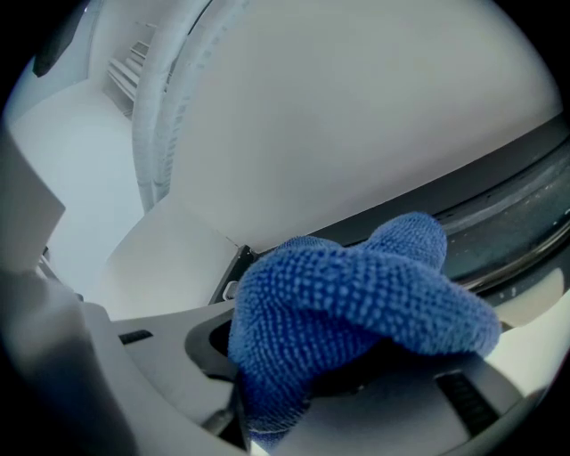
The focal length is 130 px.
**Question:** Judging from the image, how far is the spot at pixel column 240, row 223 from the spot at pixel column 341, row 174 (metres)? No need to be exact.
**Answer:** 0.23

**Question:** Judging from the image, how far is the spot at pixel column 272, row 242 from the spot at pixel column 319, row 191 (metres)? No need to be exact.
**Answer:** 0.18

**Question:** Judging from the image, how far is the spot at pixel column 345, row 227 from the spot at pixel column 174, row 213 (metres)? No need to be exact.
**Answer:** 0.39

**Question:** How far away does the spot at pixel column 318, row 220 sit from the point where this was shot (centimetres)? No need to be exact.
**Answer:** 23

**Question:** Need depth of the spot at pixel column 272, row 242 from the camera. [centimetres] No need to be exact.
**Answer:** 32

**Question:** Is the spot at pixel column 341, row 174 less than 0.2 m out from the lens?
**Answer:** yes

